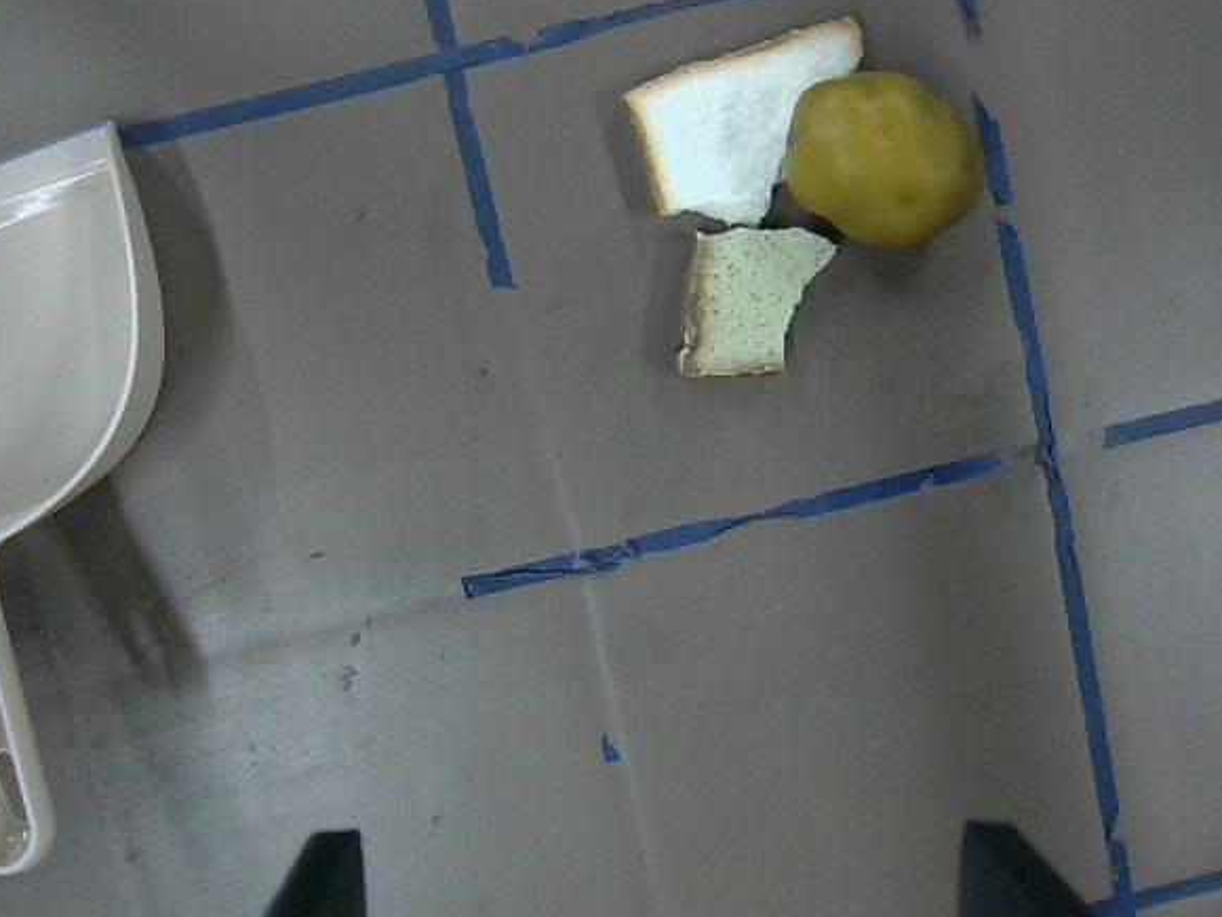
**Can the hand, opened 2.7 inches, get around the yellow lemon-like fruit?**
No

